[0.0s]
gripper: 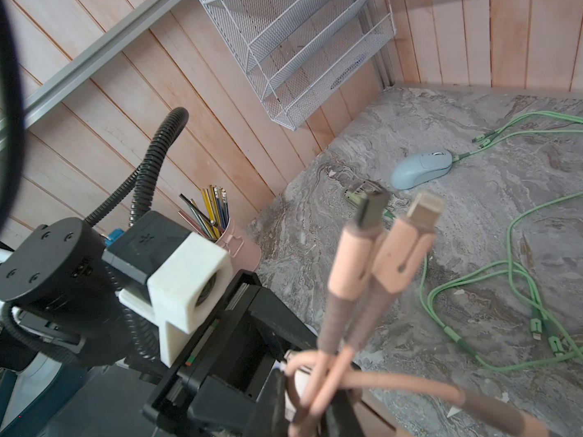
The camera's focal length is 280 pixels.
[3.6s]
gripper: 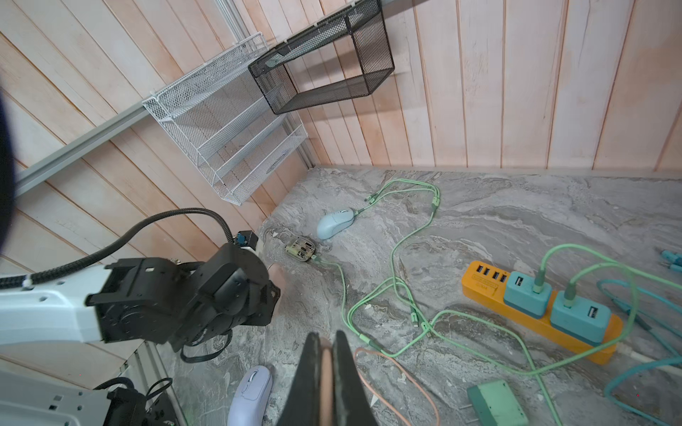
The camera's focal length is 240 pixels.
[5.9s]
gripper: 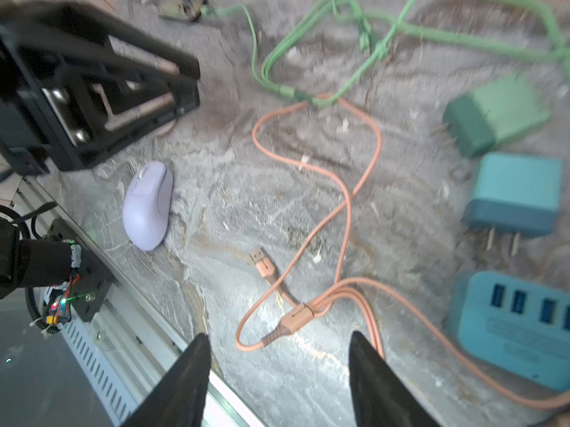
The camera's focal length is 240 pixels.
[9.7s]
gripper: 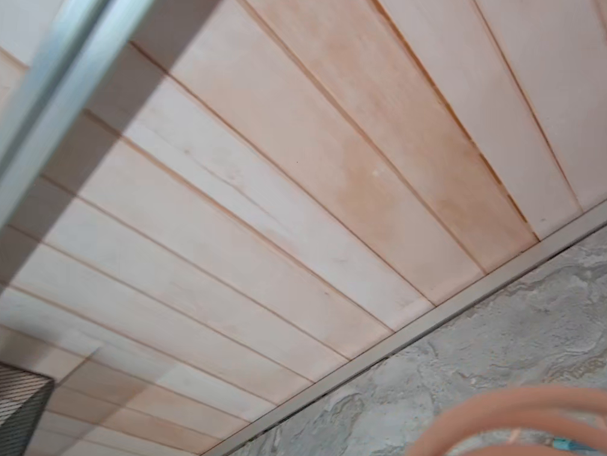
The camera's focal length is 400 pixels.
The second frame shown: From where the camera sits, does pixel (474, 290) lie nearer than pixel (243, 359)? Yes.
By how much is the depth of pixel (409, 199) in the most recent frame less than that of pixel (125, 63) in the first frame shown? 17.3 centimeters.
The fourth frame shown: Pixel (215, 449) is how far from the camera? 65.7 centimeters.
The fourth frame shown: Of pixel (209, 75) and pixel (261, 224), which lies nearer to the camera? Pixel (209, 75).
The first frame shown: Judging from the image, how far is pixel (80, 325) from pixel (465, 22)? 75.5 centimeters.
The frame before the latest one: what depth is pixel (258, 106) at 29.5 centimeters.
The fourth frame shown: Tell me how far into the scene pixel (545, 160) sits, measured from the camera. 33.0 centimeters.
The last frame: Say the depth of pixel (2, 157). 33.3 centimeters.
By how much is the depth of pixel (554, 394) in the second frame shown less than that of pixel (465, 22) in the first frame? 27.6 centimeters.
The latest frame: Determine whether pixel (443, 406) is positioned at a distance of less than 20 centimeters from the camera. No.
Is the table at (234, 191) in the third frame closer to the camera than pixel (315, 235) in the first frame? Yes.
